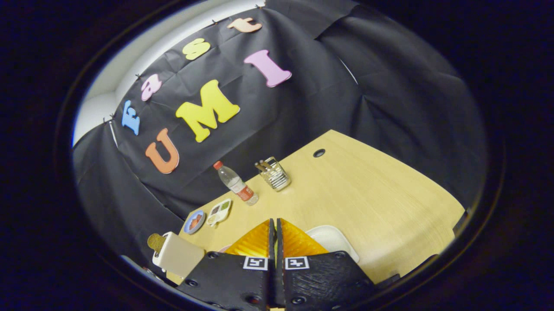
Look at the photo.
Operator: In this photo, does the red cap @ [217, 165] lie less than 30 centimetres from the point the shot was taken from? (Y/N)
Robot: N
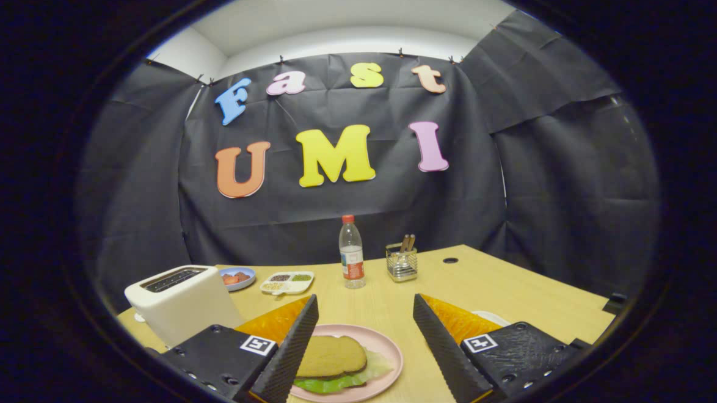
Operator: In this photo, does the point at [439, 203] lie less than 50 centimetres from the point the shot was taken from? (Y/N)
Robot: N
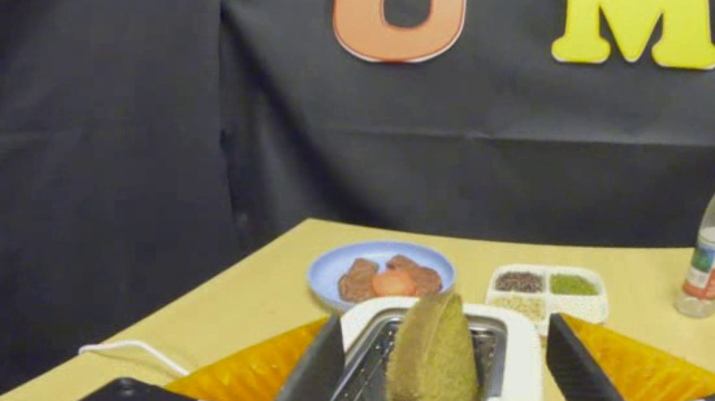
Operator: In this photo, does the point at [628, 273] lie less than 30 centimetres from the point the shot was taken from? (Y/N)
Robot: N
